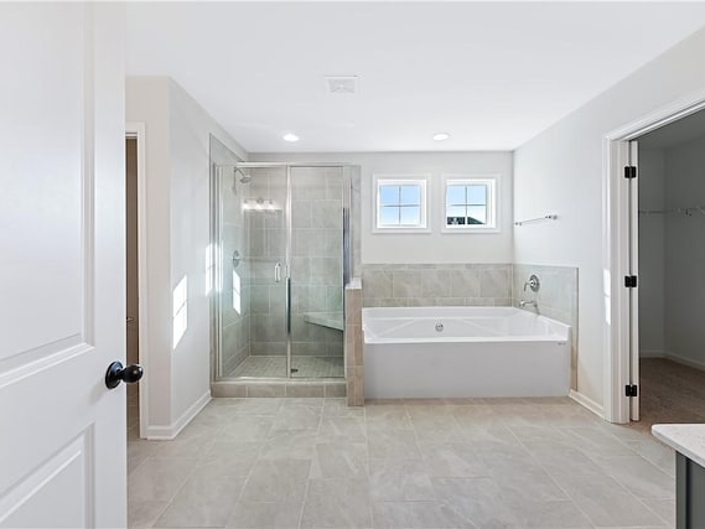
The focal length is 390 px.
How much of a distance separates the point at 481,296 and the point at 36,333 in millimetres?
4374

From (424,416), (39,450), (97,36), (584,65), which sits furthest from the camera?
(424,416)

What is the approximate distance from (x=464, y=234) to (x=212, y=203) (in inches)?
111

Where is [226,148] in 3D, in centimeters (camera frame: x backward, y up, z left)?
(-375, 111, 121)

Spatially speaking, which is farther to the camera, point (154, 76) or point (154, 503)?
point (154, 76)

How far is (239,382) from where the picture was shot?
3398mm

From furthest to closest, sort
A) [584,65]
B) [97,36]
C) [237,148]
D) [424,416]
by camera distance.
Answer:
[237,148], [424,416], [584,65], [97,36]

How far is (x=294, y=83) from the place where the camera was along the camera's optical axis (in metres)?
2.70

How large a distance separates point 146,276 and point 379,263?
264cm

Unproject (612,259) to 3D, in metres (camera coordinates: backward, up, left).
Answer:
(-2.77, 0.04, -1.85)

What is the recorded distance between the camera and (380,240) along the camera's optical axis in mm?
4647

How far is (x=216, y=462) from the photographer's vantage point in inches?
90.1

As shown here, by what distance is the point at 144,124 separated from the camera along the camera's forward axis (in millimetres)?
2583

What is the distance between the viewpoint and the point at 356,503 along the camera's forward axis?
189 cm

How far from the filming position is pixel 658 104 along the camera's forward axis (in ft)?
7.77

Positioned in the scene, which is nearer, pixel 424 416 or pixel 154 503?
pixel 154 503

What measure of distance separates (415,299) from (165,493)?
10.5 feet

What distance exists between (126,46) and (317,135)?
6.32ft

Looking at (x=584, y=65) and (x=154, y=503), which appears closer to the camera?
(x=154, y=503)

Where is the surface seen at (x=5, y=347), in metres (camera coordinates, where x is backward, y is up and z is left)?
(-0.68, -0.14, 0.60)

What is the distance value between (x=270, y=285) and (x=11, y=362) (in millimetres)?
3109

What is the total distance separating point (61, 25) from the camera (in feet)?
2.70

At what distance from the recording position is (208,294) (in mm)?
3293
